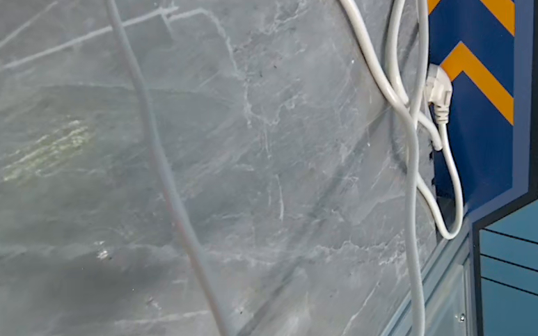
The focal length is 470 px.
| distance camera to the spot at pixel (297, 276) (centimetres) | 29.8 |
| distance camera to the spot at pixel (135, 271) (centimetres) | 21.0 |
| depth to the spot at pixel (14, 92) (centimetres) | 16.6 |
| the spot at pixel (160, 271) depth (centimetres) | 22.0 |
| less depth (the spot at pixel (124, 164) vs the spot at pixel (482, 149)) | spot at pixel (124, 164) |
